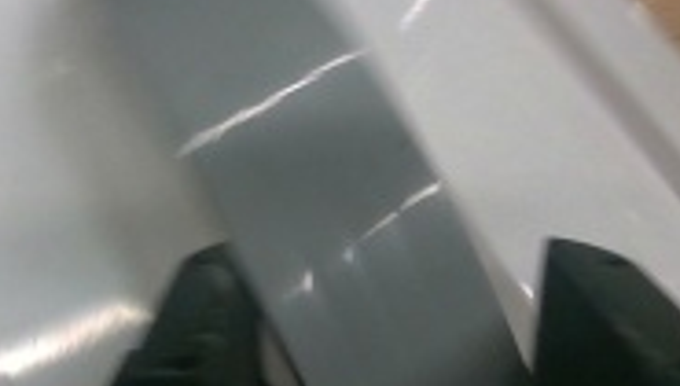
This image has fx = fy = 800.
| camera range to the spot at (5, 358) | 0.116 m |
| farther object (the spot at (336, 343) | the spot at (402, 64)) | The spot at (402, 64) |
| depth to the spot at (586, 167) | 0.154 m |
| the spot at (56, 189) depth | 0.138 m |
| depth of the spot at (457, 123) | 0.158 m |
